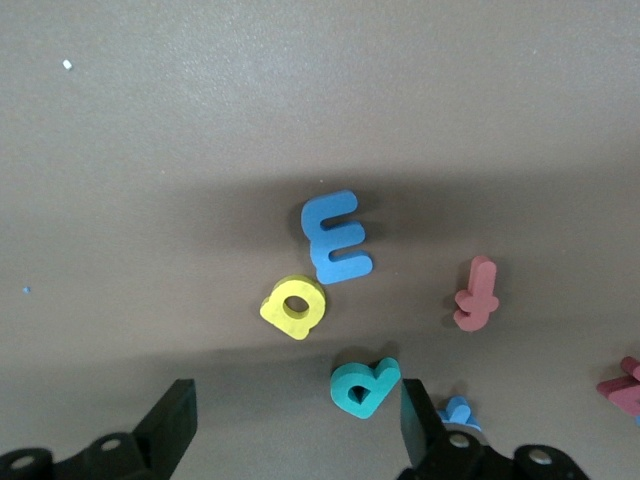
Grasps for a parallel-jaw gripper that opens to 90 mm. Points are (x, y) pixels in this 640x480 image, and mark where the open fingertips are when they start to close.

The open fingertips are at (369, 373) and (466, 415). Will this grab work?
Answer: No

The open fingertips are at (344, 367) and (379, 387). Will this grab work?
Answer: No

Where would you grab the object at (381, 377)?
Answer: [[306, 390], [420, 365]]

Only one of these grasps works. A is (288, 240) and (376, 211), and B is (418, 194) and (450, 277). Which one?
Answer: A

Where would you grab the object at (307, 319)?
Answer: [[276, 337], [373, 186]]

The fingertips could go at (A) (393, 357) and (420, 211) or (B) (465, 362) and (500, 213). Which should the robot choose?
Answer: B

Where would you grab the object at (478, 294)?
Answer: [[438, 301], [508, 292]]

